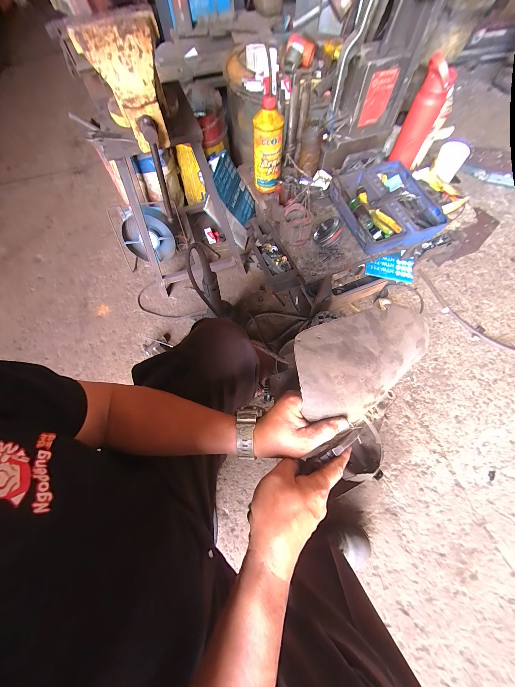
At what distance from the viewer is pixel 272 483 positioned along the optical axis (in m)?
0.255

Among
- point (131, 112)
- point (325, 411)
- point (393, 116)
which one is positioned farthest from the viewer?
point (393, 116)

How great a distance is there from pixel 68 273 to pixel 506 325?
186.1 centimetres

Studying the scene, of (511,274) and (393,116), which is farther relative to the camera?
(511,274)

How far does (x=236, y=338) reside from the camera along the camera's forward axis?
411 millimetres

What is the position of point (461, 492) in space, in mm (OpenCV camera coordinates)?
(609, 444, 686)

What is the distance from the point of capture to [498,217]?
3.792 ft

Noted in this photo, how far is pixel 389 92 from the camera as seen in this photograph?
2.259 feet

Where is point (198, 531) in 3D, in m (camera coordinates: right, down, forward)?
(-0.093, 0.296, 0.362)

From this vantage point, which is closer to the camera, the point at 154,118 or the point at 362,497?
the point at 154,118

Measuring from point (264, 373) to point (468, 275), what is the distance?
1.013 metres

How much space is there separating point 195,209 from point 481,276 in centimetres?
131.0

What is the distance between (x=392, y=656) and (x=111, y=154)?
3.725 feet

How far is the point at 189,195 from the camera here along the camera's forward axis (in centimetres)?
109.9

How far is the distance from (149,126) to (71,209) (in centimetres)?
110.0

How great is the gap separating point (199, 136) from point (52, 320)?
0.893m

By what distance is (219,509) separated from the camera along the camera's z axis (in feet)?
2.239

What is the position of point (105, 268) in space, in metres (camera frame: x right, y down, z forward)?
(-0.696, -0.346, 1.052)

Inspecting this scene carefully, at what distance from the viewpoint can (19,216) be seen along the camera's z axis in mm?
1251

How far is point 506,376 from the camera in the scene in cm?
82.9

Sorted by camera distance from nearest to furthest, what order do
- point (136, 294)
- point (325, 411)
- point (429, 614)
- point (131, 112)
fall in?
1. point (325, 411)
2. point (131, 112)
3. point (429, 614)
4. point (136, 294)

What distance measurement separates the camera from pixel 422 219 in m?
0.677

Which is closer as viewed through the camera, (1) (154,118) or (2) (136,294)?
(1) (154,118)
